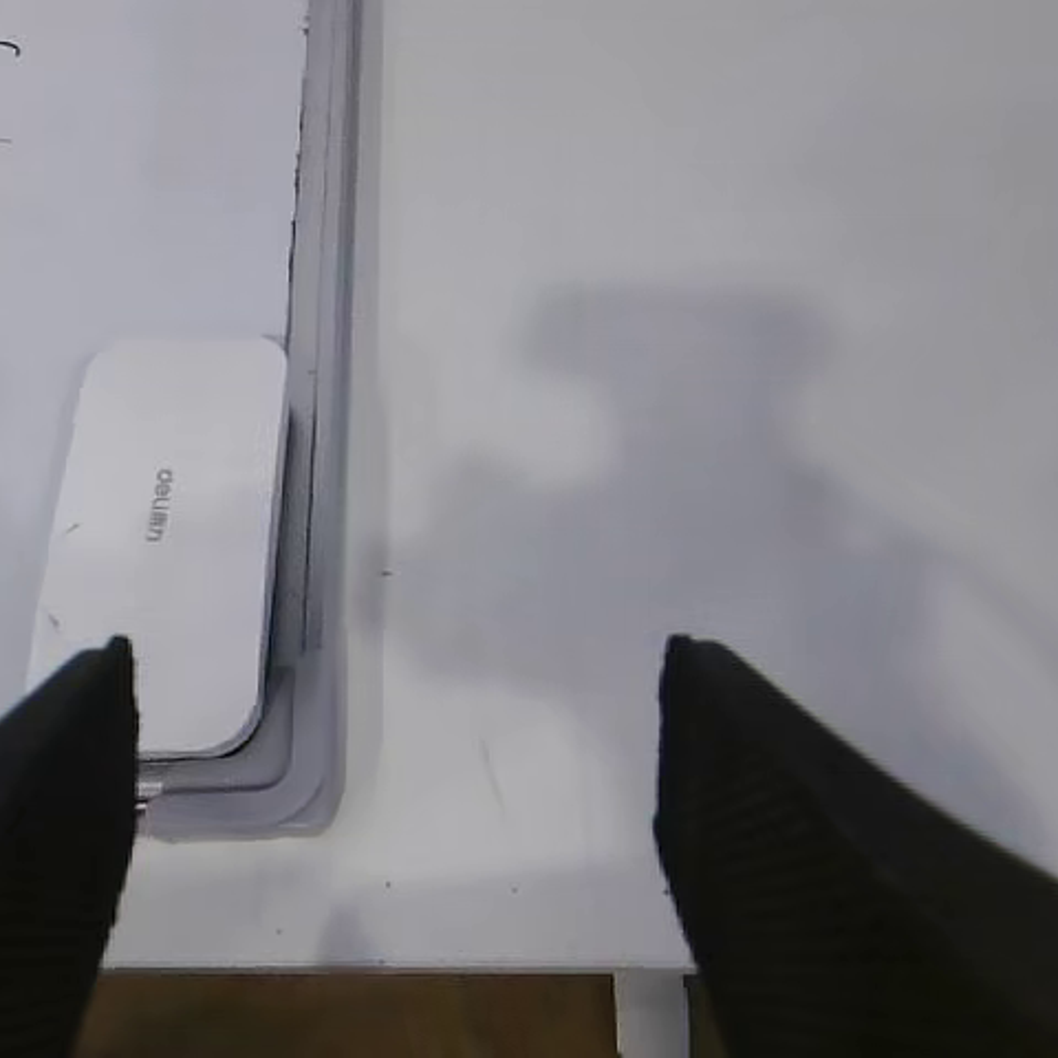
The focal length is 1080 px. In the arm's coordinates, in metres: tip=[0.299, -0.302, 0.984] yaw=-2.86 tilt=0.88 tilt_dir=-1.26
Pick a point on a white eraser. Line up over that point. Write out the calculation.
White eraser: pixel (173, 474)
Going straight down, the gripper lands at: (405, 897)
Offset right in the image: about -0.064 m
Offset up in the image: about 0.111 m
Image right, in the arm's axes = (cos(yaw), sin(yaw)) = (cos(-2.86), sin(-2.86)) = (-0.961, -0.278)
Image up, in the arm's axes = (-sin(yaw), cos(yaw)) = (0.278, -0.961)
Move = offset right * image right + offset up * image up = -0.064 * (-0.961, -0.278) + 0.111 * (0.278, -0.961) = (0.092, -0.089) m
Goal = tip + move = (0.299, -0.302) + (0.092, -0.089) = (0.391, -0.391) m
Length of the move = sqrt(0.092^2 + (-0.089)^2) = 0.128 m
Lined up before the move (within 0.02 m)? 0.128 >= 0.02, so no
